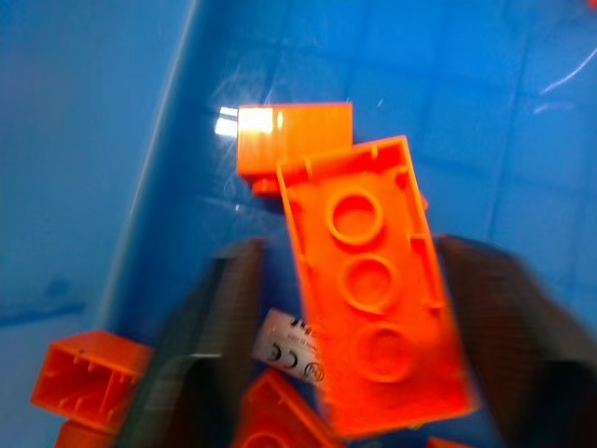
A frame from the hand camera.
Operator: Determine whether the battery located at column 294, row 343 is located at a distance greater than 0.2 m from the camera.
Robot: no
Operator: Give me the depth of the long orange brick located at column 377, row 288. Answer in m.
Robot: 0.09 m
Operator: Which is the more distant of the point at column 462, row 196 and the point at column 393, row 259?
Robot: the point at column 462, row 196
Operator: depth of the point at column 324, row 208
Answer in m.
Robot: 0.09 m
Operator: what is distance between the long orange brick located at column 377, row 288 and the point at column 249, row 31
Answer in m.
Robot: 0.10 m
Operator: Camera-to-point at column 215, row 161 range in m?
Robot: 0.12 m
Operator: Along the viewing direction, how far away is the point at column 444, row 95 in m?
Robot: 0.13 m
